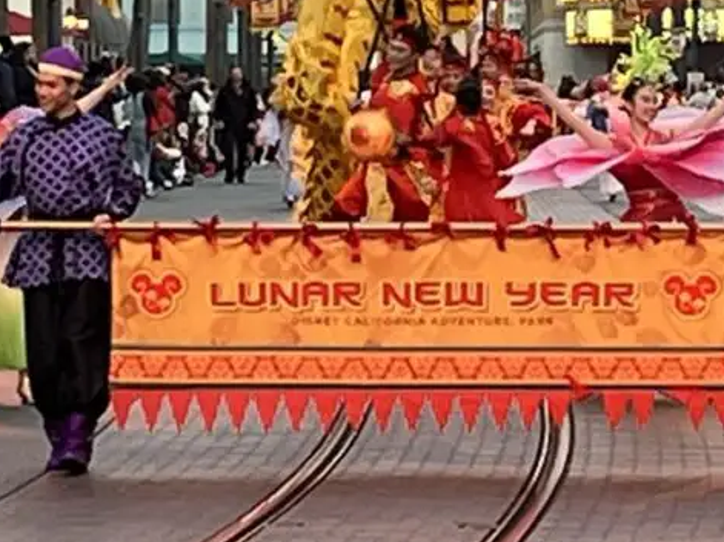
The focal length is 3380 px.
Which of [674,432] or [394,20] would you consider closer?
[674,432]

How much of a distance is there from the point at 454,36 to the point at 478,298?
289 inches

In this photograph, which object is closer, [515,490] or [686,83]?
[515,490]

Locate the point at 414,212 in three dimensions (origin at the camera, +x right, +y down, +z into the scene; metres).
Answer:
(0.28, -0.31, 17.94)

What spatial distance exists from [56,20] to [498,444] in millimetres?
30428

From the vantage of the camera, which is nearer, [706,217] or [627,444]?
[627,444]

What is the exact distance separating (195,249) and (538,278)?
1503 mm

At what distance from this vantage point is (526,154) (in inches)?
729

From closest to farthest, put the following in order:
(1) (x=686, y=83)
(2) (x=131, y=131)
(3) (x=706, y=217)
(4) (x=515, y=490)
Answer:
(4) (x=515, y=490) < (3) (x=706, y=217) < (2) (x=131, y=131) < (1) (x=686, y=83)

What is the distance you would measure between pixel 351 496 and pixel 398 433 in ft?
8.61

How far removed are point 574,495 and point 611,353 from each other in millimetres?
669

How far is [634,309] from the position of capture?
1468 centimetres

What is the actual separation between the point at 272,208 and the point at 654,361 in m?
26.6

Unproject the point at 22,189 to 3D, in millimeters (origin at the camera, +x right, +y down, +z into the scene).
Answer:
(-1524, -366, 15197)

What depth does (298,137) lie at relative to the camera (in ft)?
74.5

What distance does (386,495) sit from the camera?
14.4 m

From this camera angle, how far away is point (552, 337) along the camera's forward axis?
14.6 metres

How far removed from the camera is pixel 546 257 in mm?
14651

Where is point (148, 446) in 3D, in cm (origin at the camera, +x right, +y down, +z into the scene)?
(-103, 85, 1639)

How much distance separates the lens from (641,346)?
14673 mm

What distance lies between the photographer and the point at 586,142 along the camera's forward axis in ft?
55.9

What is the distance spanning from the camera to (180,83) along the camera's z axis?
183 feet

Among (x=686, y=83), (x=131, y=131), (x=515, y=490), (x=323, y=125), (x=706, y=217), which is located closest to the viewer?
(x=515, y=490)
